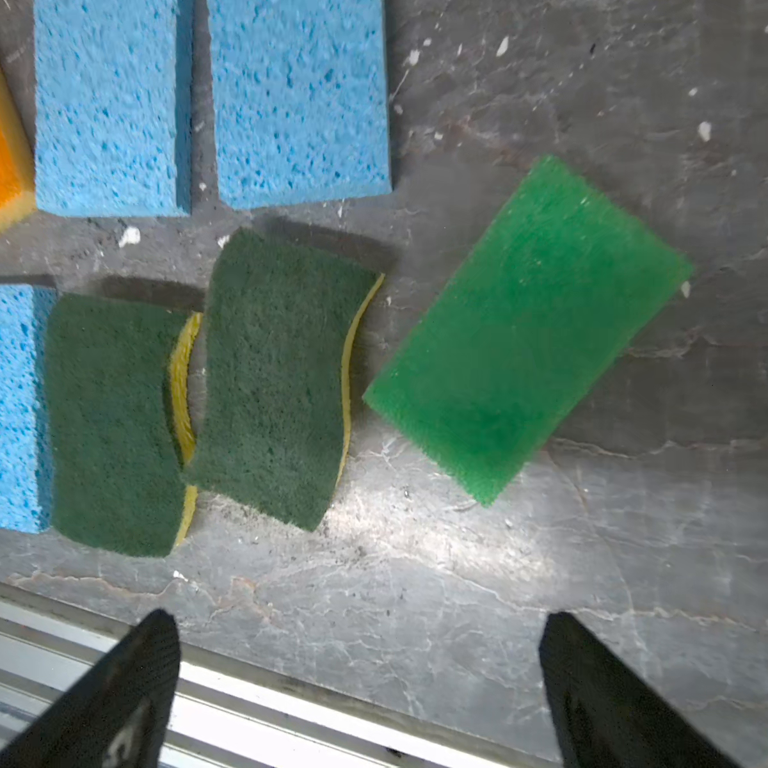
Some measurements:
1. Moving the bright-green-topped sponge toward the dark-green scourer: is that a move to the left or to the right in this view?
left
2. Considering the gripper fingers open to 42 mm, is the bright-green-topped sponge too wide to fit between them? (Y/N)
Y
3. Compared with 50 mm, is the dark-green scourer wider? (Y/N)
Y
